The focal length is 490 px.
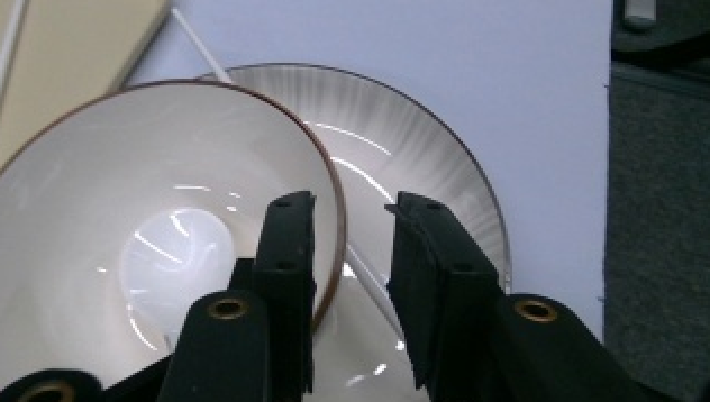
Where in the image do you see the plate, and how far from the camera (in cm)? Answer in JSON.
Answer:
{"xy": [441, 171], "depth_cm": 27.1}

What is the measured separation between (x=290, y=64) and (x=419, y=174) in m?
0.104

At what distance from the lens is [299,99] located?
0.295m

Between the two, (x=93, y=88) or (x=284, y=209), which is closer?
(x=284, y=209)

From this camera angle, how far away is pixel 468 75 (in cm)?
31.5

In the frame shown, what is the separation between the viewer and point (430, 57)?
12.72 inches

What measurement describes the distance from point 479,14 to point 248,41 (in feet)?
0.518

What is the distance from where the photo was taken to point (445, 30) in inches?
13.20

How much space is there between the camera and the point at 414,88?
1.016 feet

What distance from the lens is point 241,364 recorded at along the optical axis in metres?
0.059

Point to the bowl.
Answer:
(117, 205)

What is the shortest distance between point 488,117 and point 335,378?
0.574 ft

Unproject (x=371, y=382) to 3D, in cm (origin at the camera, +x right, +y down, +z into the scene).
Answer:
(0.7, 8.2, 21.9)

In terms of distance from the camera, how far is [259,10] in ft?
1.134

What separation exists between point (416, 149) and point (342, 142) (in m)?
0.042

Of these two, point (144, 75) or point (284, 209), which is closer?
point (284, 209)

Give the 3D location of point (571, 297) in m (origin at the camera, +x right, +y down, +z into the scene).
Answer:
(0.104, 0.047, 0.244)

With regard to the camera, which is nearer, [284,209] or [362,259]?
[284,209]

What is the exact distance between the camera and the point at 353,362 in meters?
0.223
